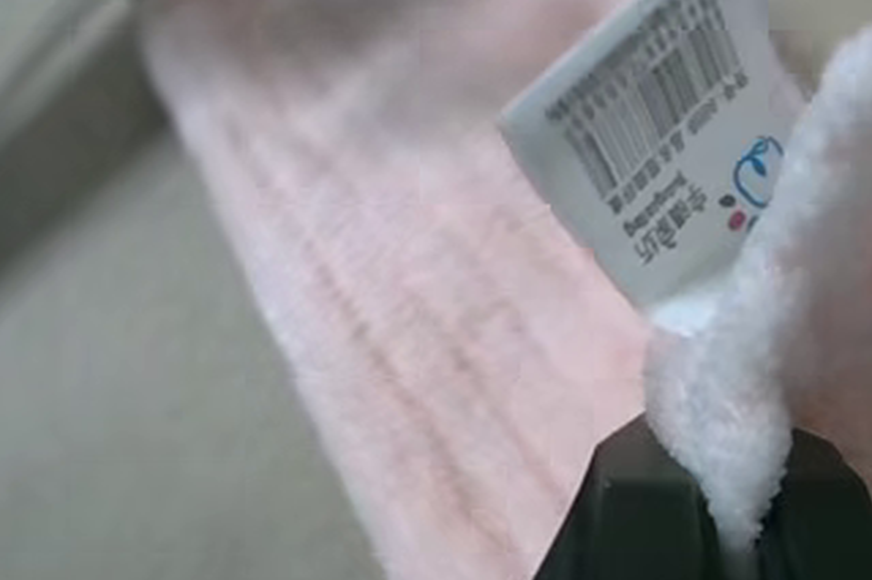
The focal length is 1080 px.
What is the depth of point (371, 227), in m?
0.22
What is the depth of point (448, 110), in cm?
23.1
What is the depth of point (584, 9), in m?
0.23
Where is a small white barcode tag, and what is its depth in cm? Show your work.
Position in the image: (663, 121)
Edge pixels: (571, 230), (772, 42)
Apparent size = √((772 - 571)² + (230 - 42)²) = 275 px
Actual size ≈ 2.9 cm
Distance from the camera = focal length × actual size / apparent size = 1080 × 2.9 / 275 = 11.4 cm
